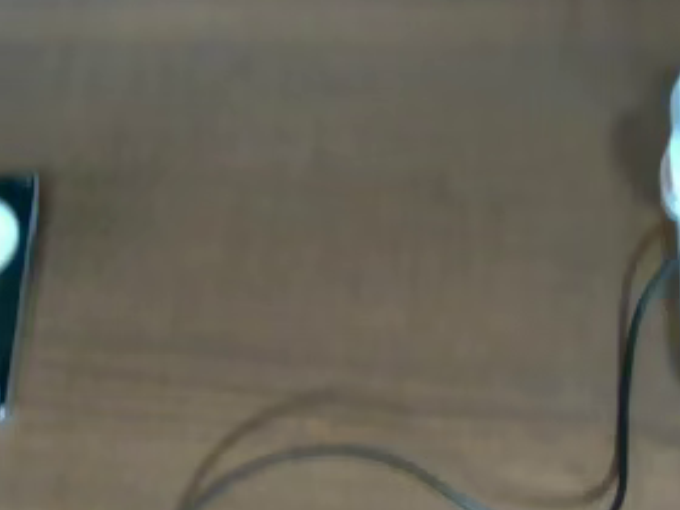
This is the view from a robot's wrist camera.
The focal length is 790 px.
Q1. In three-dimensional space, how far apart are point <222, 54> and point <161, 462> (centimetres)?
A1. That's roughly 28.8 cm.

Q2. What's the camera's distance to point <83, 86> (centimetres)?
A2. 56.9 cm from the camera.

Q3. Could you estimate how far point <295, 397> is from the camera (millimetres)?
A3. Point <295, 397> sits about 463 mm away.

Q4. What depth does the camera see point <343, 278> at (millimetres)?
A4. Around 490 mm.

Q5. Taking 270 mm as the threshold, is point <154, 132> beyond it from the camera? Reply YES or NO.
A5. YES

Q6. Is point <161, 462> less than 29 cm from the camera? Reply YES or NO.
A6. NO

